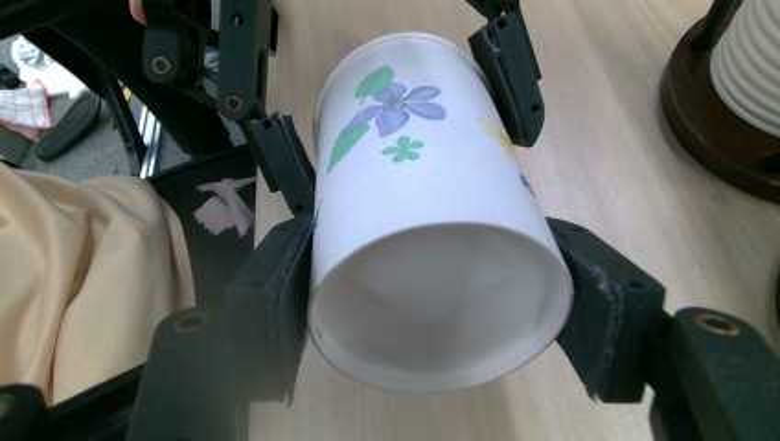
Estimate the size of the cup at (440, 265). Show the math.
Actual size ≈ 8.7 cm
Opposite edges: (440, 39), (440, 390)
Size in the image = 390 - 39 = 351 px
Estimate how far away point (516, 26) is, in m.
0.120
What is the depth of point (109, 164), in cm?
122.1
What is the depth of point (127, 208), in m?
0.291
